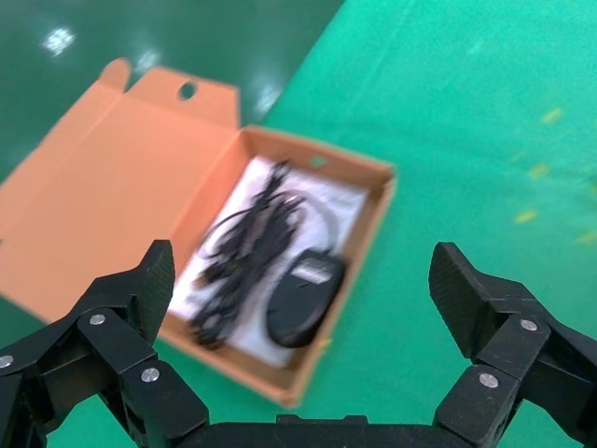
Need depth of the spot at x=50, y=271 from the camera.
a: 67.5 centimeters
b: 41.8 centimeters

b

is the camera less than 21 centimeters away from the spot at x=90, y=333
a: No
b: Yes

b

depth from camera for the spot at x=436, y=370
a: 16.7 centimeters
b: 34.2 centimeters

b

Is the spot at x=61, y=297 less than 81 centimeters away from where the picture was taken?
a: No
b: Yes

b

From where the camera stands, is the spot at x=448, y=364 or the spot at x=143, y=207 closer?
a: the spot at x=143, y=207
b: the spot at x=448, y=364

b

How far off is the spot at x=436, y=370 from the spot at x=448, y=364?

1.1 centimeters

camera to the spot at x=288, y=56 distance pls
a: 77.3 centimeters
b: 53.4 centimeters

b

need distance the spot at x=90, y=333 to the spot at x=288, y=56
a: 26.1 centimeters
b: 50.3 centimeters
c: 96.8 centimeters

b

